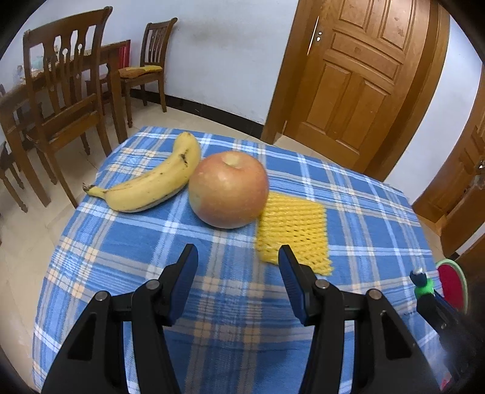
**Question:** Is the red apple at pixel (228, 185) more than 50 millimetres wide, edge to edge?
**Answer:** yes

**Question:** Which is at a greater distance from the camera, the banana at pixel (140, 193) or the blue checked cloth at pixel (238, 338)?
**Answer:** the banana

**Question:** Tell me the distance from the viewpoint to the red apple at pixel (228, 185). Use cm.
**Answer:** about 13.5 centimetres

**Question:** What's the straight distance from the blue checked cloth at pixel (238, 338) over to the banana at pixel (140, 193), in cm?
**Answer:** about 14.6 centimetres

